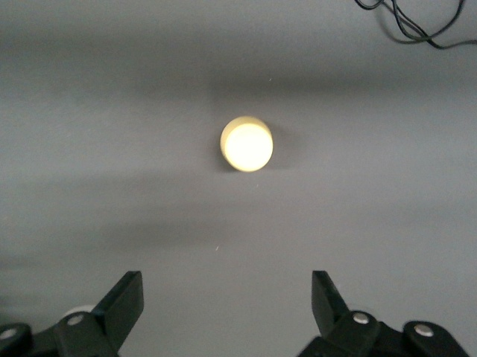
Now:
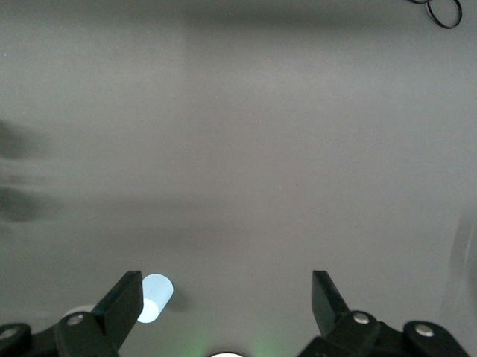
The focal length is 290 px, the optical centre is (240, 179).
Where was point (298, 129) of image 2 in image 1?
[362, 217]
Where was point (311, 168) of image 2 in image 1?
[379, 262]
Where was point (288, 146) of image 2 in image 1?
[350, 238]
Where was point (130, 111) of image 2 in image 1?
[145, 210]
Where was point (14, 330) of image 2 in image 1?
on the gripper
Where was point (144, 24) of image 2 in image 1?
[159, 99]
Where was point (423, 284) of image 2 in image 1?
out of view
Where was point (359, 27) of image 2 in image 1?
[438, 89]
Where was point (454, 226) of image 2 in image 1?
out of view
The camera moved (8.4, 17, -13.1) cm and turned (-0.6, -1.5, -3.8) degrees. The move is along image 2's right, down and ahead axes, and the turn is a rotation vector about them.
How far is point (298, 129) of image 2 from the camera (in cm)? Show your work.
In image 1: (362, 217)
Lens distortion: small
Without the rotation = (362, 217) rotated by (0.6, 1.5, 3.8) degrees = (368, 223)
Parallax in y = 223 - 129 = 94 px
Pixels from centre = 223 - 179 = 44 px
Depth = (focal length * move down - pixels from centre * move ahead) / parallax = (290 * 17 - 44 * (-13.1)) / 94 = (4930 - (-576.4)) / 94 = 5506.4 / 94 = 58.6 cm
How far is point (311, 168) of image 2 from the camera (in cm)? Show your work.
In image 1: (379, 262)
Lens distortion: small
Without the rotation = (379, 262) rotated by (0.6, 1.5, 3.8) degrees = (382, 269)
Parallax in y = 269 - 168 = 101 px
Pixels from centre = 269 - 179 = 90 px
Depth = (focal length * move down - pixels from centre * move ahead) / parallax = (290 * 17 - 90 * (-13.1)) / 101 = (4930 - (-1179)) / 101 = 6109 / 101 = 60.5 cm
